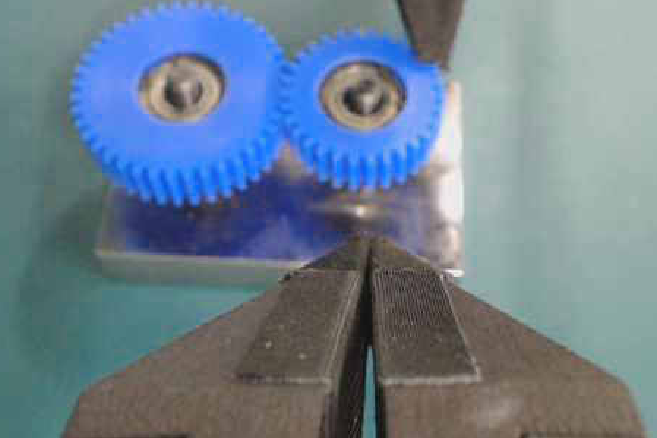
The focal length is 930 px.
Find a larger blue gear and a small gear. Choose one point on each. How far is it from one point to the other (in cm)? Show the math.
Larger blue gear: pixel (167, 161), depth ≈ 32.4 cm
Small gear: pixel (359, 100), depth ≈ 33.6 cm
Offset across the image ≈ 7.0 cm
Depth offset = 33.6 - 32.4 = 1.2 cm
Total distance = sqrt(offset across the image^2 + depth offset^2) = sqrt(7.0^2 + 1.2^2) = 7.1 cm
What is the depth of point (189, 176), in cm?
32.3
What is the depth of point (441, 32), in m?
0.342
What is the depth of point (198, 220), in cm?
37.2
